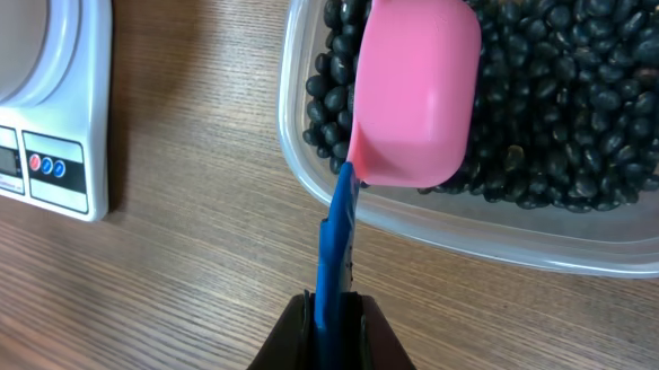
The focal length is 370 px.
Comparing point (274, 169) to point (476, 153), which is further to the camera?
point (274, 169)

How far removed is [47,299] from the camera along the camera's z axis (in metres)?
0.330

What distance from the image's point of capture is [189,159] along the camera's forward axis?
257mm

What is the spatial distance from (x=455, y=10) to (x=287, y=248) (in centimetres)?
17.0

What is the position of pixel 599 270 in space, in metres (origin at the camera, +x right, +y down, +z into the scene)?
(0.086, 0.027, 0.115)

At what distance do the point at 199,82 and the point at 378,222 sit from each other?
0.170 metres

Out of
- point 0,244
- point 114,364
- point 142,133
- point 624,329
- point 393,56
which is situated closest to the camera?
point 393,56

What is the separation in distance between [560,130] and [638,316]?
0.340 ft

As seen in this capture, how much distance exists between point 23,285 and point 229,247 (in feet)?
0.779

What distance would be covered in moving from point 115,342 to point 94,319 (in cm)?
2.8

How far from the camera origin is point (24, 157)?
0.943 feet

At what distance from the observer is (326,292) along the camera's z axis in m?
0.076

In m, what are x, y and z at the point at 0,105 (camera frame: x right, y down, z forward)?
(-0.228, -0.055, 0.254)

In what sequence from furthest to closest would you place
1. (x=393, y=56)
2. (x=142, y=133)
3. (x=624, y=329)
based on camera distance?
(x=142, y=133)
(x=624, y=329)
(x=393, y=56)

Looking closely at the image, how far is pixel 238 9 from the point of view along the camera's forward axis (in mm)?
229

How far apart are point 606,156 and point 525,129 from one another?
1.26 inches

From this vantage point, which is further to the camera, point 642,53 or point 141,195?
point 141,195

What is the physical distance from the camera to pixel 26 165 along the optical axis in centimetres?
28.9

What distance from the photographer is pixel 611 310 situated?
178 millimetres

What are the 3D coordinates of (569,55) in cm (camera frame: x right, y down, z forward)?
(10.2, -5.5, 15.1)

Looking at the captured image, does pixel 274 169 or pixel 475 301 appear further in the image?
pixel 274 169

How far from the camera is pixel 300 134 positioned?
0.480 ft

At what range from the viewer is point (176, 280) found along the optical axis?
0.899 feet
